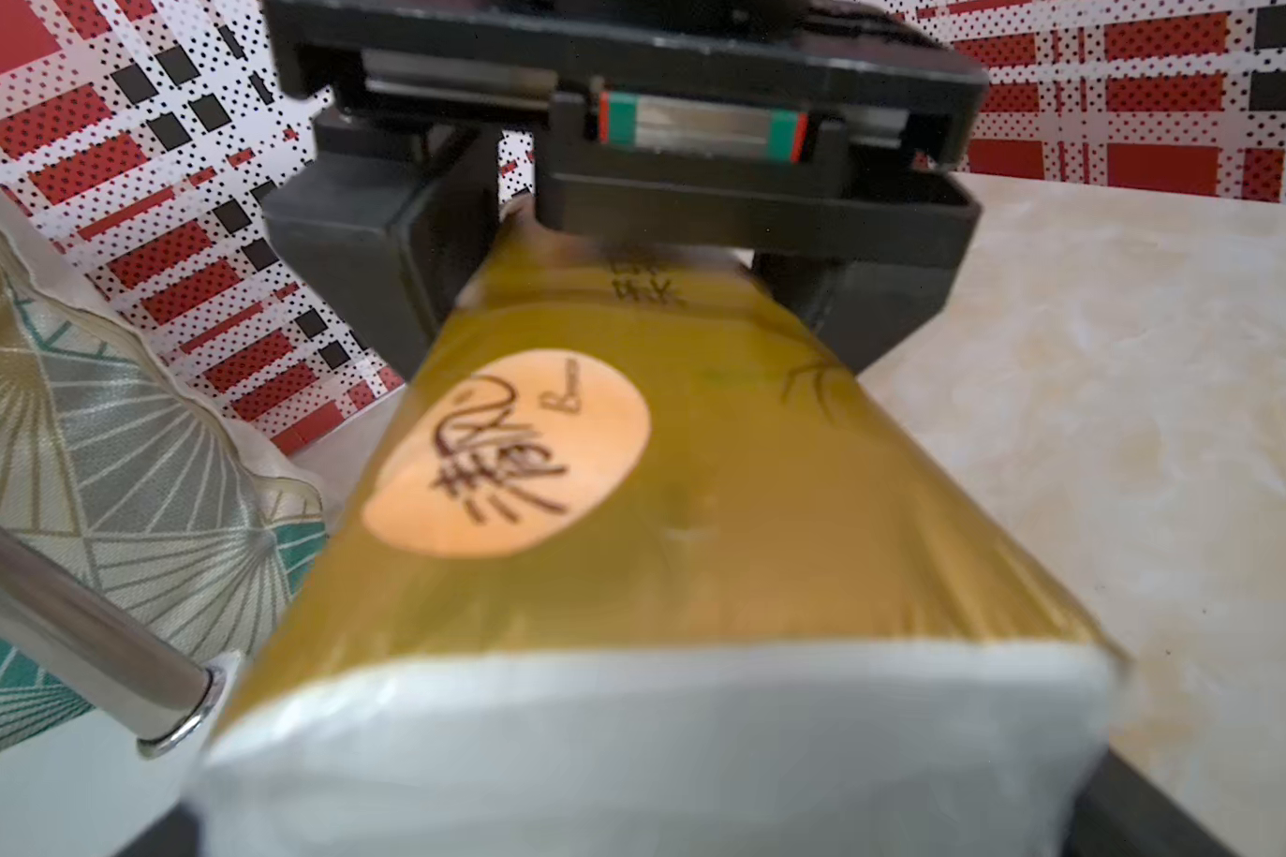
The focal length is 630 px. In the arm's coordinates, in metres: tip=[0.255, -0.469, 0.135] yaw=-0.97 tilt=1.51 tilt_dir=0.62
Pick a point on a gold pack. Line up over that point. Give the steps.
Gold pack: pixel (665, 474)
Spot straight below the gripper: (669, 704)
Gap right in the image ≈ 0.016 m
Gap up in the image ≈ -0.010 m (measured in the arm's xy plane; from this camera angle, the point appears above the landing spot)
Image right, in the arm's axes = (cos(yaw), sin(yaw)) = (cos(-0.97), sin(-0.97)) = (0.565, -0.825)
Image up, in the arm's axes = (-sin(yaw), cos(yaw)) = (0.825, 0.565)
Move = gap right × image right + gap up × image up = 0.016 × (0.565, -0.825) + (-0.010) × (0.825, 0.565) = (0.001, -0.019) m
Goal = tip + move = (0.255, -0.469) + (0.001, -0.019) = (0.256, -0.488) m
Length of the move = √(0.001² + (-0.019)²) = 0.019 m
Lined up before the move (within 0.02 m)? 0.019 < 0.02, so yes
